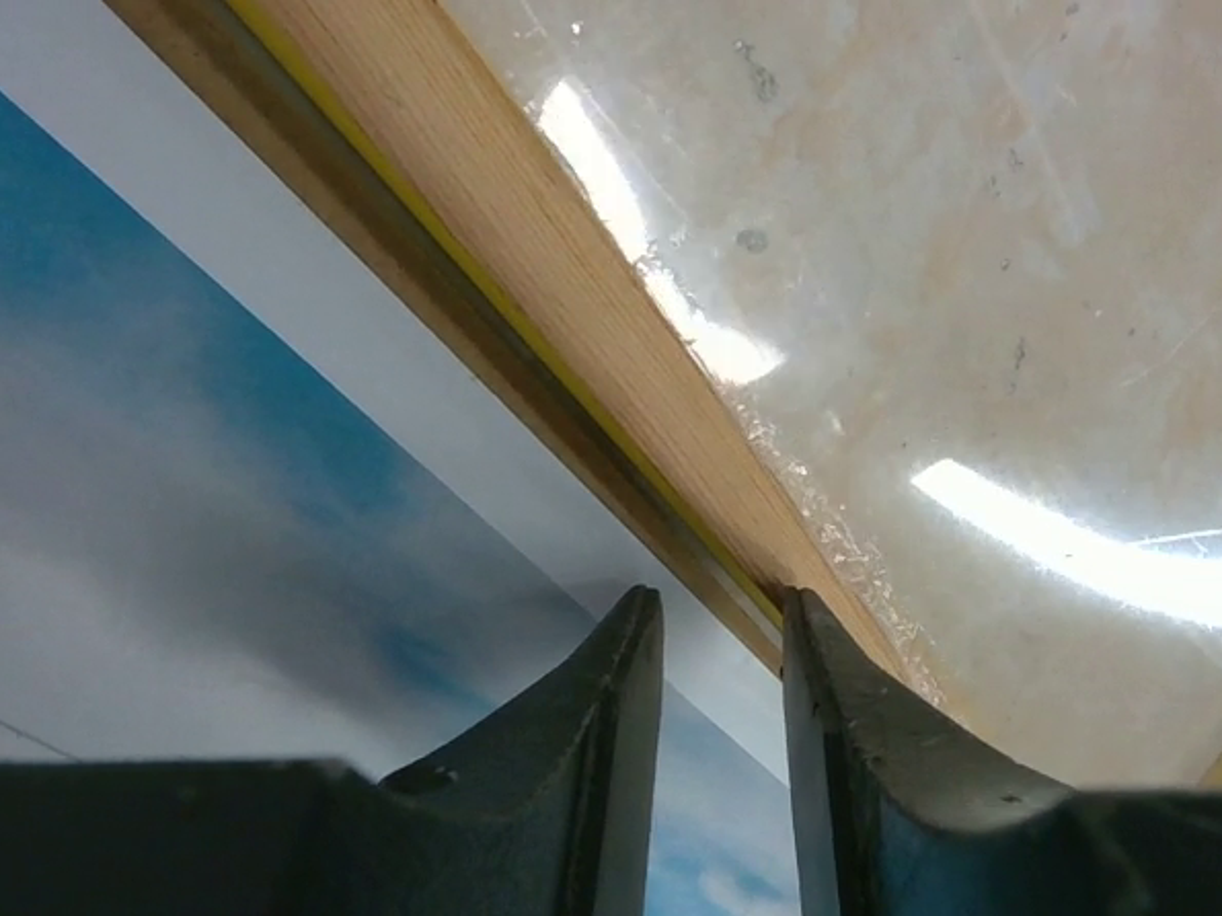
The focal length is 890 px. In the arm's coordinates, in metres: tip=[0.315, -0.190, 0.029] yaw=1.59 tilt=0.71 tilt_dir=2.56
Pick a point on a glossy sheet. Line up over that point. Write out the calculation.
Glossy sheet: pixel (1108, 268)
Spot straight below the gripper: (711, 600)
Gap right in the image: about 0.099 m
Gap up in the image: about 0.053 m
Image right, in the arm's axes = (cos(yaw), sin(yaw)) = (cos(1.59), sin(1.59)) = (-0.019, 1.000)
Image up, in the arm's axes = (-sin(yaw), cos(yaw)) = (-1.000, -0.019)
Move = gap right * image right + gap up * image up = 0.099 * (-0.019, 1.000) + 0.053 * (-1.000, -0.019) = (-0.055, 0.098) m
New position = tip + move = (0.315, -0.190) + (-0.055, 0.098) = (0.260, -0.092) m
Length of the move = sqrt((-0.055)^2 + 0.098^2) = 0.112 m
Lined up already (within 0.02 m)? 0.112 >= 0.02, so no
